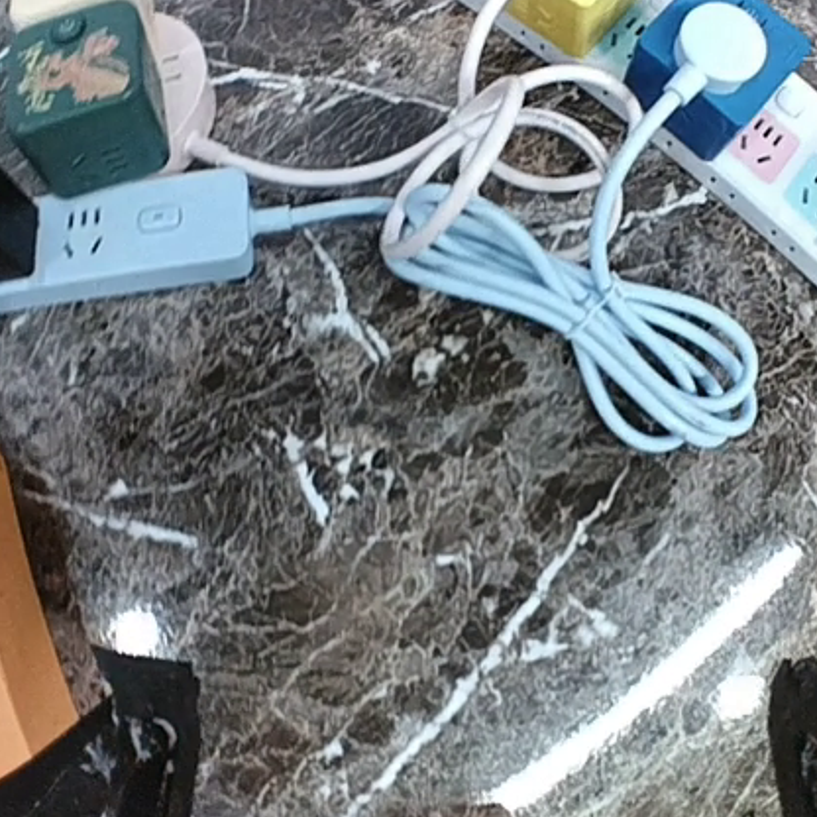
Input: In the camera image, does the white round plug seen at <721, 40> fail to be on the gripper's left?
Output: yes
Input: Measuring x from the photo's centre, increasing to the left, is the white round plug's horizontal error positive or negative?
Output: negative
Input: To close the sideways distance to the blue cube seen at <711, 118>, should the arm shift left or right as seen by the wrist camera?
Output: right
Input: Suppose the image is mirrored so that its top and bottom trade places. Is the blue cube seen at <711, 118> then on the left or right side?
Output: right
